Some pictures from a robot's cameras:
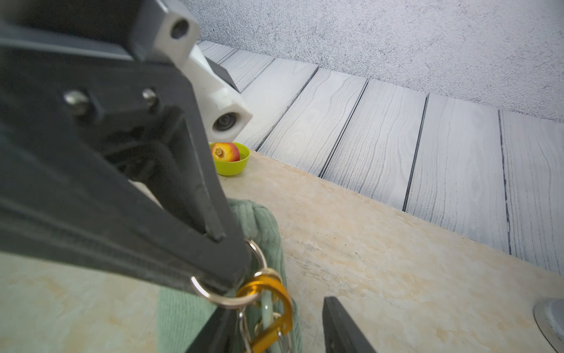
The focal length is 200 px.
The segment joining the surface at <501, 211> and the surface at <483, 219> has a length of 3 cm.
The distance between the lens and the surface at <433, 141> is 42 cm.
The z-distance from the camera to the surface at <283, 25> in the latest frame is 47 cm.
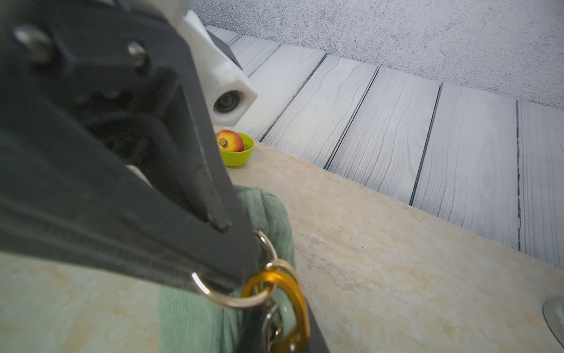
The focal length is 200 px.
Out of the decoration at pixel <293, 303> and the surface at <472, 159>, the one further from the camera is the surface at <472, 159>.
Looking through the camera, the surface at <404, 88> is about 41 cm away.
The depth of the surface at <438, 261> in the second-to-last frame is 37 cm.
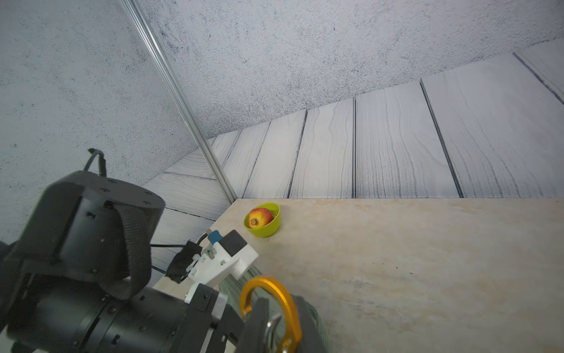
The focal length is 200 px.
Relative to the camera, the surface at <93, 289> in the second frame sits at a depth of 23 cm.
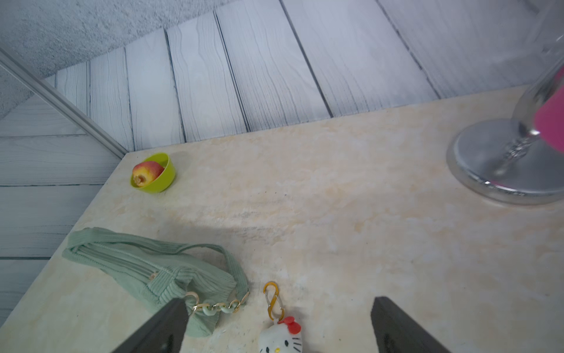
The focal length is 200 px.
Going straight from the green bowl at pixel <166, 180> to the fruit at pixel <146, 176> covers 4 cm.
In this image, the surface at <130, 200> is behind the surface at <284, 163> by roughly 8 cm.
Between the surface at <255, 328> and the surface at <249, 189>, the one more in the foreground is the surface at <255, 328>.
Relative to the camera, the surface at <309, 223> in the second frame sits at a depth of 37 cm.
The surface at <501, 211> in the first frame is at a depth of 42 cm.
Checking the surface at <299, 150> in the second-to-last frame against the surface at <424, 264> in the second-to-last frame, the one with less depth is the surface at <424, 264> in the second-to-last frame.
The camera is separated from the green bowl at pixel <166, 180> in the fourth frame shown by 47 cm.
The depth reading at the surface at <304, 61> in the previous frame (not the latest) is 62 cm.
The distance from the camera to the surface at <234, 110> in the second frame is 13 cm.
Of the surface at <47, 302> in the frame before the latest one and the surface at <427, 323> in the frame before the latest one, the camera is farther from the surface at <427, 323> in the frame before the latest one.
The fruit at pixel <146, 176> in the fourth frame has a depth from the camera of 45 cm.
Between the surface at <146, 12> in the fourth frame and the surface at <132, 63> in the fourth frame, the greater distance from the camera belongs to the surface at <132, 63> in the fourth frame.
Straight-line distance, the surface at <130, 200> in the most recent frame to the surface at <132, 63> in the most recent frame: 31 cm.
